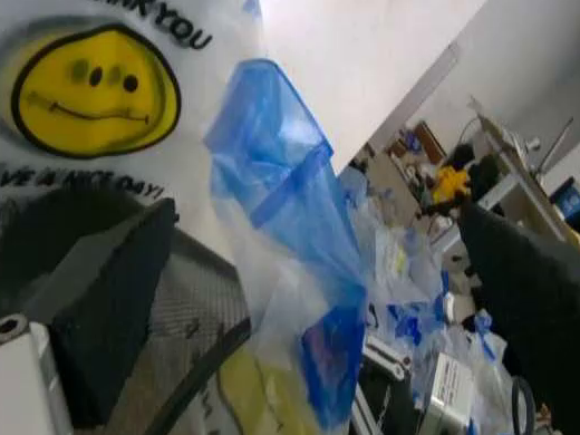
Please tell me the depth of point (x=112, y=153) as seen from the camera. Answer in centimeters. Somewhere near 38.0cm.
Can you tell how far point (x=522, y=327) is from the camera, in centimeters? Roughly 9.6cm from the viewpoint.
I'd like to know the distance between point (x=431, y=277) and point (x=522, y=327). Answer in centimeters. approx 114.8cm
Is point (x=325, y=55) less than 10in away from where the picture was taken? Nope.
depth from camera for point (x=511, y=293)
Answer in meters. Looks like 0.099m.
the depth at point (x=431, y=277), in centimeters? Point (x=431, y=277) sits about 116.8cm away.
